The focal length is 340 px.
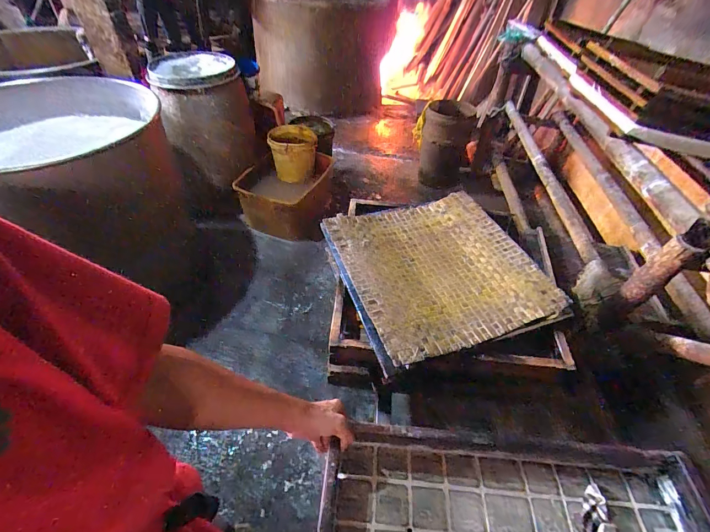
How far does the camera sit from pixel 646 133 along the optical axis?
3.654 ft

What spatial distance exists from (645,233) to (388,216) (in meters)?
1.165

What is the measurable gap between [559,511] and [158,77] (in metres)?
1.947

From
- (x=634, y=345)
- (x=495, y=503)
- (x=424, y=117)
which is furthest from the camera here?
(x=424, y=117)

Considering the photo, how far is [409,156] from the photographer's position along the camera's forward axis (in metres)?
2.811

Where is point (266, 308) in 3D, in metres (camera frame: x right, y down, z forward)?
(-0.418, 0.202, 1.618)

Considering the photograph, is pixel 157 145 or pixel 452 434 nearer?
pixel 452 434

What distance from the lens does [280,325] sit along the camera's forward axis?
156.2 centimetres

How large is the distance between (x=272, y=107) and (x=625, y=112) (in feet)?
5.582

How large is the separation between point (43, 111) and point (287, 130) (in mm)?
1034

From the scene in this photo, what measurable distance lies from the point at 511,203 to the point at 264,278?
182.9 cm

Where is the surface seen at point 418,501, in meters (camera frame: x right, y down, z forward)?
(0.098, 0.364, 0.528)

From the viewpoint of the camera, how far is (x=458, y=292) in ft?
2.904

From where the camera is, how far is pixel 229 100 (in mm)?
1555

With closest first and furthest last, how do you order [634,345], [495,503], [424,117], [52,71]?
[495,503] < [634,345] < [52,71] < [424,117]

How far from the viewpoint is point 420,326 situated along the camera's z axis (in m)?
0.789

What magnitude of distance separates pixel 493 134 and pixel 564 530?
8.653 feet

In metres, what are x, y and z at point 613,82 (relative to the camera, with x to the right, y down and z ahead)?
(0.945, -0.670, 1.254)

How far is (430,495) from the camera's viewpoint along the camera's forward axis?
1.749 feet

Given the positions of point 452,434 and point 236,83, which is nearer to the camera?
point 452,434

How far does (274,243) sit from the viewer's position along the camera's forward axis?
1.845 meters

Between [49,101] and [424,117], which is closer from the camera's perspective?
[49,101]

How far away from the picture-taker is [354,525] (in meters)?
0.508
